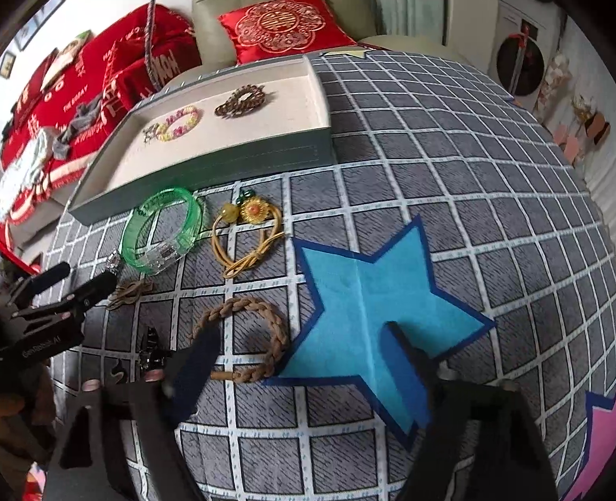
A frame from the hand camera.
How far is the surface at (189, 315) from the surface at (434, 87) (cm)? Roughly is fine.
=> 38
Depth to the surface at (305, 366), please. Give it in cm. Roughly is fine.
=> 12
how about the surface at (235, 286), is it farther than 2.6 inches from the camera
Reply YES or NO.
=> YES.
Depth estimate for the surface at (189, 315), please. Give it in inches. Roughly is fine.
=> 5
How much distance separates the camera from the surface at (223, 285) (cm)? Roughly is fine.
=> 14
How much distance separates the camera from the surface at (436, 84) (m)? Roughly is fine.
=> 0.25
